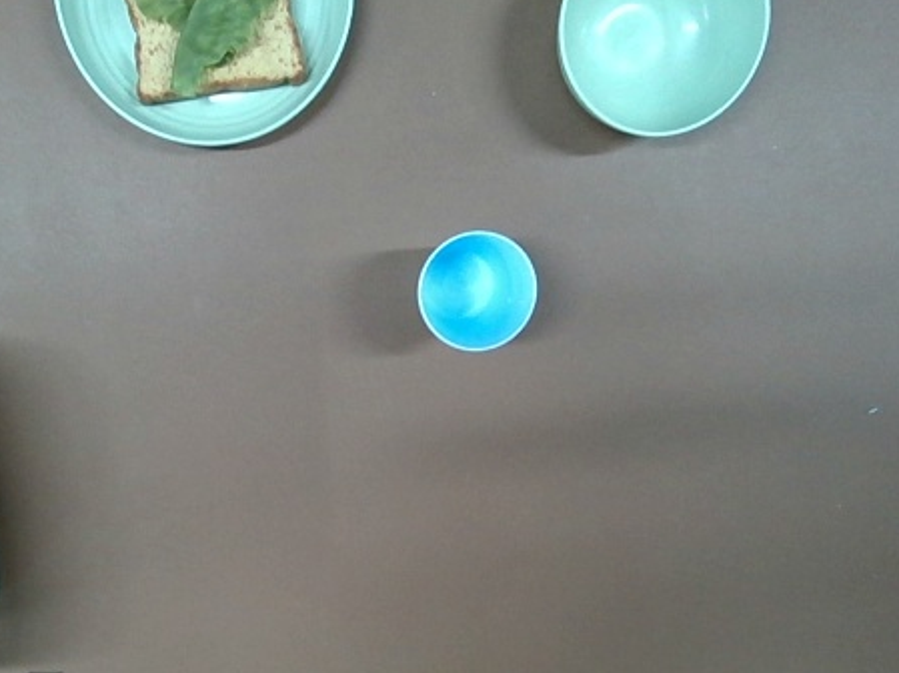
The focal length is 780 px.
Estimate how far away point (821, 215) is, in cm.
57.6
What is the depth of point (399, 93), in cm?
54.9
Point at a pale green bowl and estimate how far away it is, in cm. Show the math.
Location: (663, 31)
Edges: (557, 39), (767, 39)
Span in pixels = 767 - 557 = 210 px
True span ~ 13.6 cm
Distance = focal length * true span / span in pixels = 780 * 13.6 / 210 = 50.5 cm
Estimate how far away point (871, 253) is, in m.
0.583
